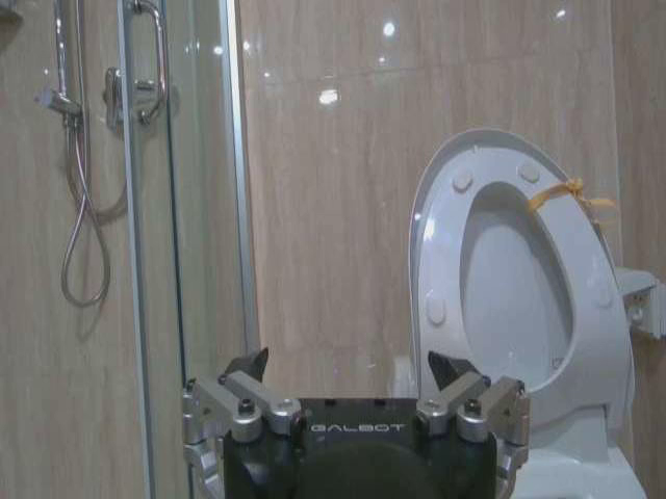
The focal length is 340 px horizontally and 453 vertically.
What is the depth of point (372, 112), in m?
0.942
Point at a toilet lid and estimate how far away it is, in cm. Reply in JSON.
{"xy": [516, 296], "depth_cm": 67.0}
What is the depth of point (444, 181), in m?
0.669
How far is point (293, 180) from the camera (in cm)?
93.5
